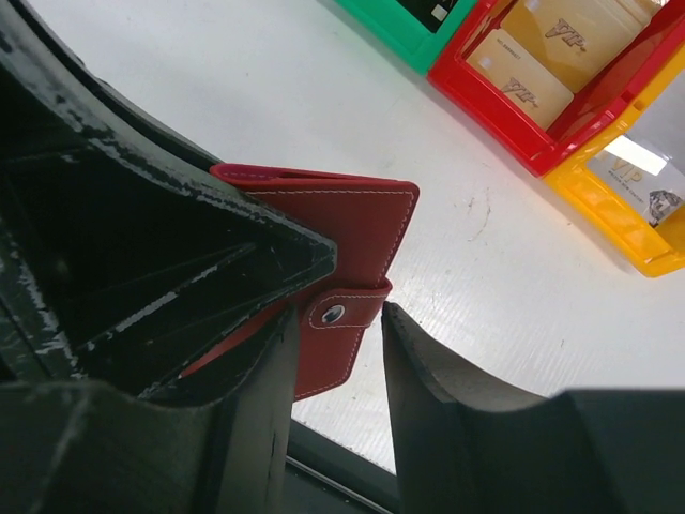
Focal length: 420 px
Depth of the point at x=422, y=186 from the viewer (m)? Around 0.353 m.
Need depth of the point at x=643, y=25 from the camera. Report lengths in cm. Around 32.4 cm.
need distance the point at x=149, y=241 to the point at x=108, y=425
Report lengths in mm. Around 67 mm.
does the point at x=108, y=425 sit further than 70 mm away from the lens No.
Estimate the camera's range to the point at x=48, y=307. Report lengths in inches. Around 3.0 in.
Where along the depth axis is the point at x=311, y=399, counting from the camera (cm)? Around 35.4 cm.
